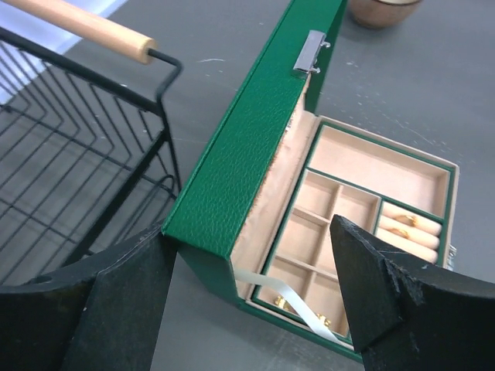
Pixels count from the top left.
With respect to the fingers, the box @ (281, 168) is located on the right.
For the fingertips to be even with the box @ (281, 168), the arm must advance 5.4 inches.
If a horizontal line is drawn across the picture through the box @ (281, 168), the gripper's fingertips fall below it.
